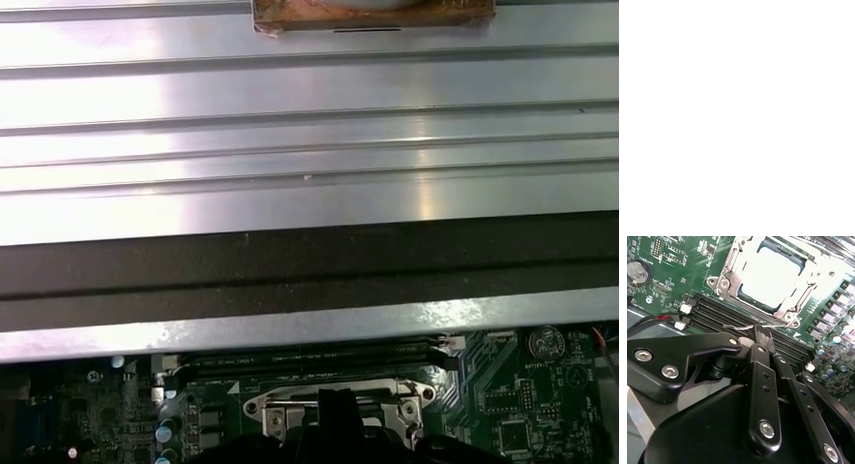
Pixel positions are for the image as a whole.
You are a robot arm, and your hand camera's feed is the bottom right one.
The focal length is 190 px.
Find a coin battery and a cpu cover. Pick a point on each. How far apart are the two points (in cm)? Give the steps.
Coin battery: pixel (635, 271), depth: about 17.6 cm
Cpu cover: pixel (727, 271), depth: about 16.9 cm
Gap across the image: about 8.7 cm
Depth gap = 17.6 - 16.9 = 0.7 cm
Distance = sqrt(gap across the image^2 + depth gap^2) = sqrt(8.7^2 + 0.7^2) = 8.7 cm
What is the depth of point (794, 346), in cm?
21.0
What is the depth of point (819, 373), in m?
0.23
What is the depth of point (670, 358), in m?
0.08
